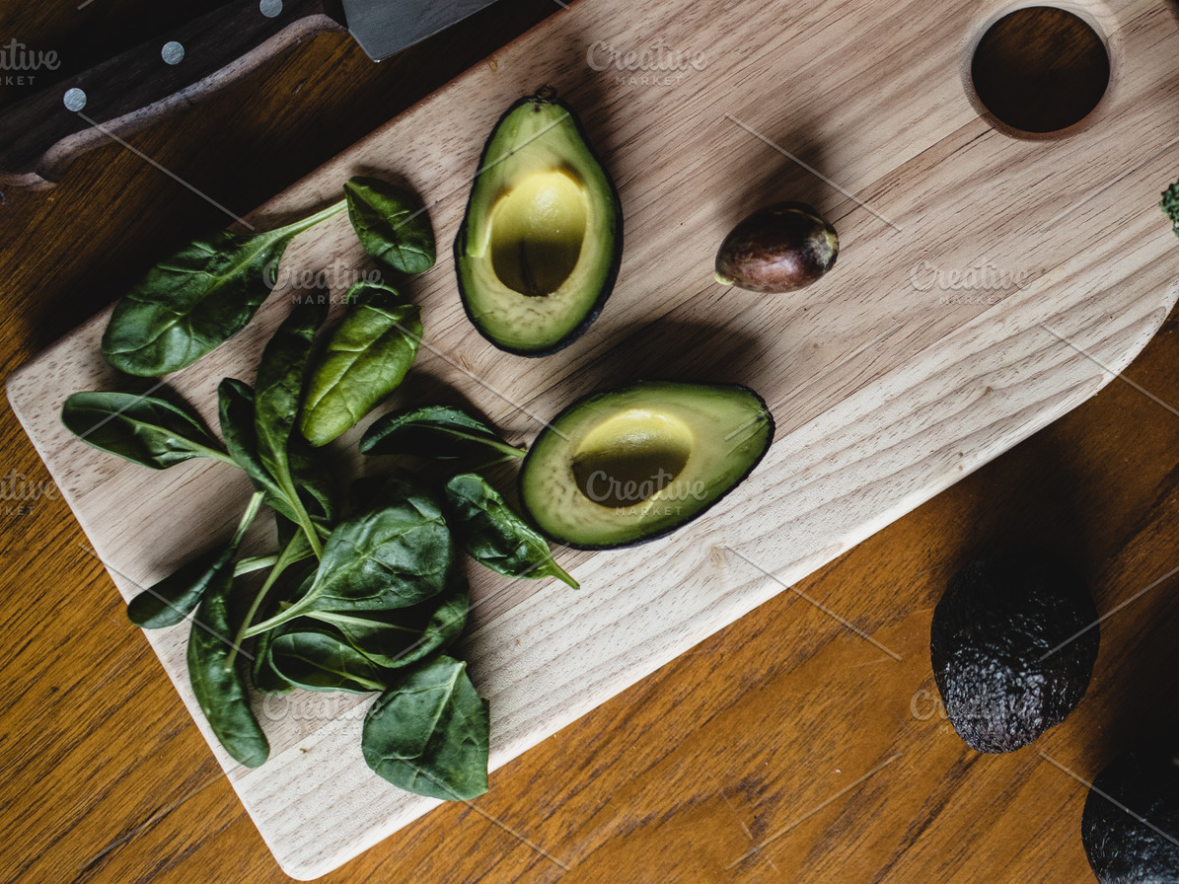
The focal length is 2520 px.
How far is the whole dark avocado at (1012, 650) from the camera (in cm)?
81.8
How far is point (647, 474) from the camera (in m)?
0.816
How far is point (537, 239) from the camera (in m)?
0.813
